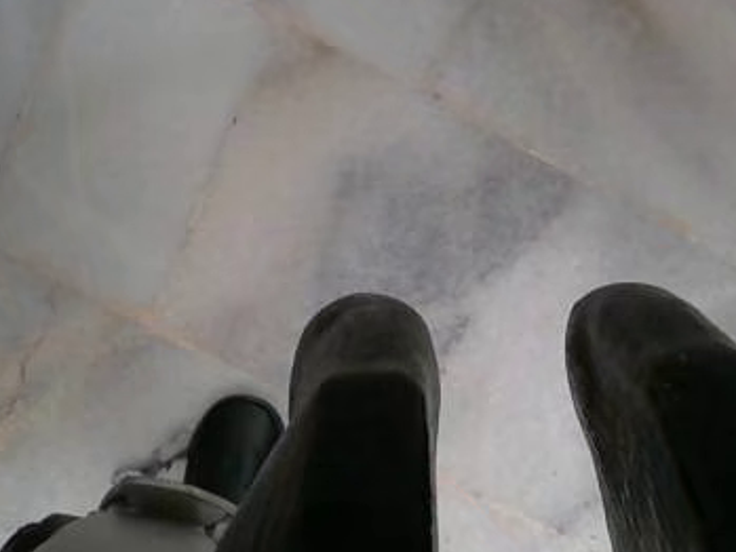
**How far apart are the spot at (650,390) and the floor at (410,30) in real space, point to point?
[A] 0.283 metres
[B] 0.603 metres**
B

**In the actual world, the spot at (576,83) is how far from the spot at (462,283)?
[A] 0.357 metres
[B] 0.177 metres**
B

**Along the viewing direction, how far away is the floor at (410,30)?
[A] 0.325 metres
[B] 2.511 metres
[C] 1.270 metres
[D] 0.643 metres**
D

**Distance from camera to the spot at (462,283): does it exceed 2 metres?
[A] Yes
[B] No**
B

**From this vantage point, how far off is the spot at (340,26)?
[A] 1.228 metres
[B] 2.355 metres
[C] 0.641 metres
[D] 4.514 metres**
C

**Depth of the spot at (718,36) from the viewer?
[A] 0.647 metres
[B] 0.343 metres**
A

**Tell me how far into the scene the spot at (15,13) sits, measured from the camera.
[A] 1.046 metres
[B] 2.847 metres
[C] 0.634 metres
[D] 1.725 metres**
C

